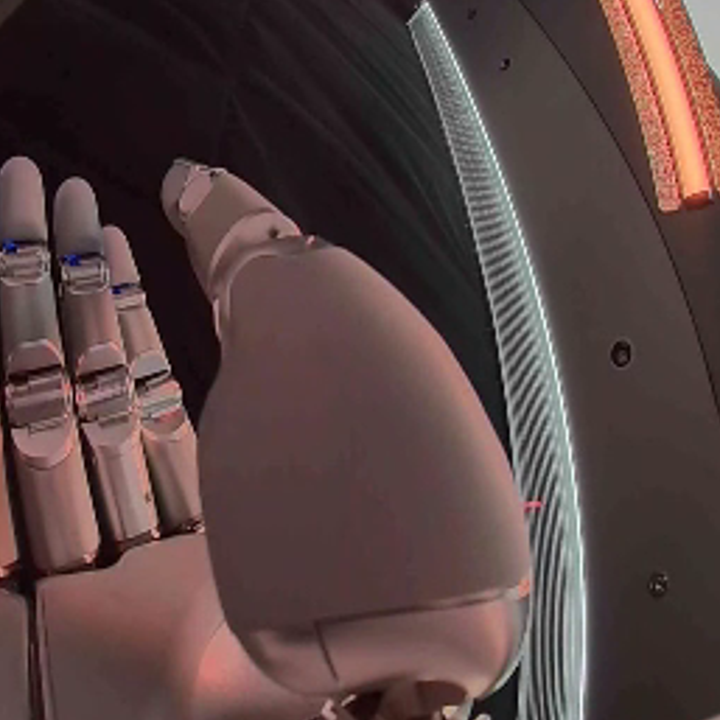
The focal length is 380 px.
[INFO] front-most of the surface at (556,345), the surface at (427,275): The surface at (427,275).
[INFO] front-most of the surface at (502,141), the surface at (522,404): The surface at (522,404).
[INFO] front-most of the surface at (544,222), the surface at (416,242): The surface at (416,242).
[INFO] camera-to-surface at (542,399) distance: 1.70 metres.
